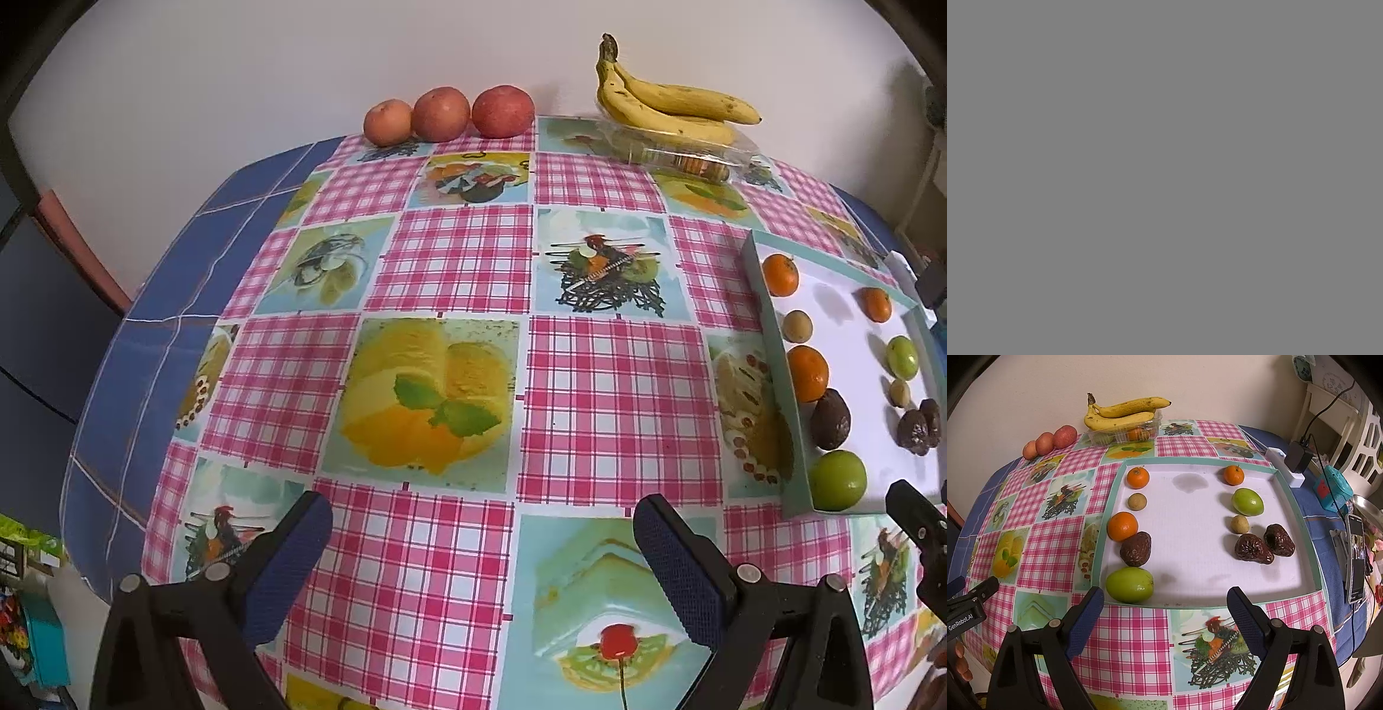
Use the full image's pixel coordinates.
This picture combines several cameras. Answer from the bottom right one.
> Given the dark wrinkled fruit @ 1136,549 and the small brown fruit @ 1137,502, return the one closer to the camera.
the dark wrinkled fruit
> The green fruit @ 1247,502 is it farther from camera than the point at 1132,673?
yes
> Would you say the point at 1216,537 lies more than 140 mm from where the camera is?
yes
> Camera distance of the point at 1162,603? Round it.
18 cm
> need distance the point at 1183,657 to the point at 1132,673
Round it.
6 cm
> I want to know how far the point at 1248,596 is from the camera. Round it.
18 cm
